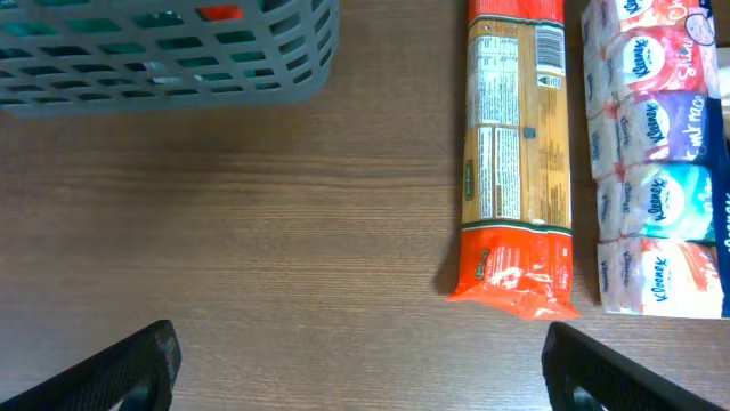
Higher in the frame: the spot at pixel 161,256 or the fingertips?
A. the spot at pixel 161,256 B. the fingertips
A
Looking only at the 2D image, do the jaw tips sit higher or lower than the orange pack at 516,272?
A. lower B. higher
A
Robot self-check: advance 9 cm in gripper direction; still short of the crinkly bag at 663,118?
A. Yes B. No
A
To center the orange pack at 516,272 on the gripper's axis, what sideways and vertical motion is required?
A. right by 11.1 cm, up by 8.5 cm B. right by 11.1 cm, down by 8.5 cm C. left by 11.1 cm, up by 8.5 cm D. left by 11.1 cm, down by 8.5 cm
B
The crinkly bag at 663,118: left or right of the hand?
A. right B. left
A
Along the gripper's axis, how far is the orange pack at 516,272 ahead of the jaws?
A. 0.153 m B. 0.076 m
A
